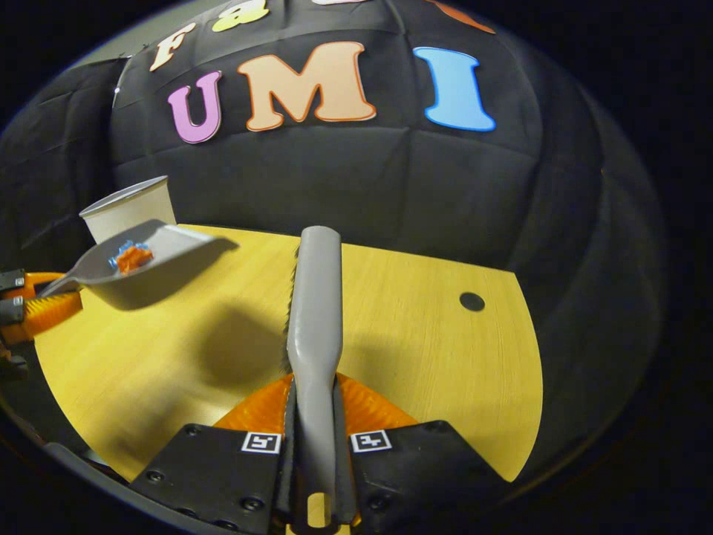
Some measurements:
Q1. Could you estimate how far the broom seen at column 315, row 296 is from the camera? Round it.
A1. It's 0.14m away.

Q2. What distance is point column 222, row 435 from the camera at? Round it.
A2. Roughly 0.06m from the viewpoint.

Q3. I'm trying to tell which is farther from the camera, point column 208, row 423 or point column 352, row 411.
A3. Point column 208, row 423, I'd say.

